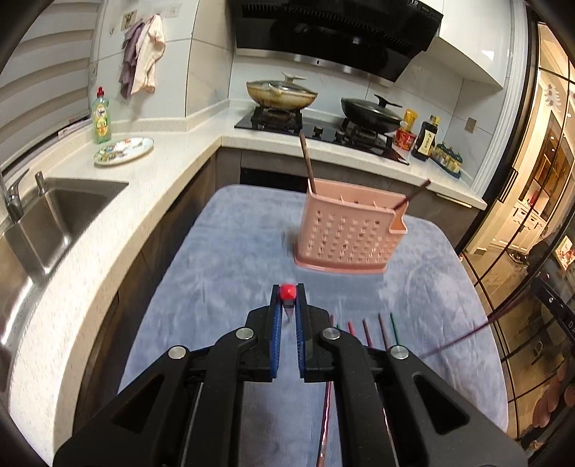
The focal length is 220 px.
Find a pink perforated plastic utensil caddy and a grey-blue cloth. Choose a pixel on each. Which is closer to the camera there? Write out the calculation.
Pink perforated plastic utensil caddy: at (352, 231), depth ≈ 33.7 cm
Grey-blue cloth: at (236, 252), depth ≈ 39.8 cm
Depths: 33.7 < 39.8
Closer: pink perforated plastic utensil caddy
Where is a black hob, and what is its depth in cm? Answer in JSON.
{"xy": [350, 135], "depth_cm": 90.7}
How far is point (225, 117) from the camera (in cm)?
90.2
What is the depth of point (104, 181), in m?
0.380
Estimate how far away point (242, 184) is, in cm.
83.7
